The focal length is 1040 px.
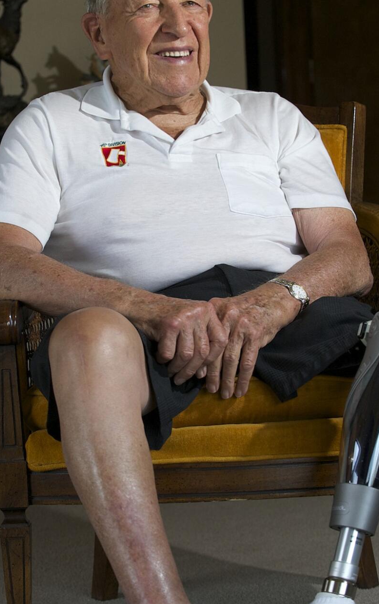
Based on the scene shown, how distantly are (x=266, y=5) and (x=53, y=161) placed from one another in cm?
400

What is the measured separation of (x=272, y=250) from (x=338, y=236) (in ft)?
0.39

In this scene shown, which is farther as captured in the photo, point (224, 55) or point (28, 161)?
point (224, 55)

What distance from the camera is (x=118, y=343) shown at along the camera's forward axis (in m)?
1.43

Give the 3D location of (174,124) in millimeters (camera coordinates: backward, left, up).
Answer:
(-1932, 27, 328)

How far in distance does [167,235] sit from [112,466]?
52cm

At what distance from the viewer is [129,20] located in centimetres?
192

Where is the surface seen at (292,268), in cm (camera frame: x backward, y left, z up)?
(-173, -17, 6)

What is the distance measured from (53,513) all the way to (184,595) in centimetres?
154

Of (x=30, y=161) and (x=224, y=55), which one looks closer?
(x=30, y=161)

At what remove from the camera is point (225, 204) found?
5.94 feet

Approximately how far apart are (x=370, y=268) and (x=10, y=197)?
24.9 inches

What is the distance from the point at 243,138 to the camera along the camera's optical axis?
191 centimetres

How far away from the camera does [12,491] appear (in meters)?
1.58

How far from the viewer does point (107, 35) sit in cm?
198

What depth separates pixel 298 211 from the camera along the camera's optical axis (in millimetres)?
1883

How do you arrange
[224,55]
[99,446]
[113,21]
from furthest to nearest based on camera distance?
1. [224,55]
2. [113,21]
3. [99,446]

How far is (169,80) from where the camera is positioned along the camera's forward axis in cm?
189

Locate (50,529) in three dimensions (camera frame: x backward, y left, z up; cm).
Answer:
(-261, 35, -57)

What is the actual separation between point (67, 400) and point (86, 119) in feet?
2.12

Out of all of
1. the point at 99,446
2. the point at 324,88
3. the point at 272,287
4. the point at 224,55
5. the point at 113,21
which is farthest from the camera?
the point at 324,88

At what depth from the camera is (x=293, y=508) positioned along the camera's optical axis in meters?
2.71

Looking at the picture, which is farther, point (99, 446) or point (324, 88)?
point (324, 88)
